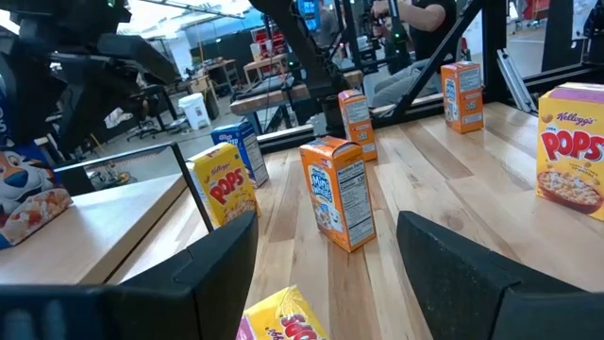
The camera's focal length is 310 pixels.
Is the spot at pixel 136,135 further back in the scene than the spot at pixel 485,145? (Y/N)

Y

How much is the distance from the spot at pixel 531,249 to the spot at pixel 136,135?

521.9 cm

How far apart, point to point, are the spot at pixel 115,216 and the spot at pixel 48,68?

15.3 cm

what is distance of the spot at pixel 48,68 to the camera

27.4 cm

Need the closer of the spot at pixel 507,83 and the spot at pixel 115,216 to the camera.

the spot at pixel 115,216

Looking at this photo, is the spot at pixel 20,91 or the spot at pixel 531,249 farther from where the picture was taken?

the spot at pixel 531,249

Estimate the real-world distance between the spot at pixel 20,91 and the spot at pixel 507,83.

79.0 cm

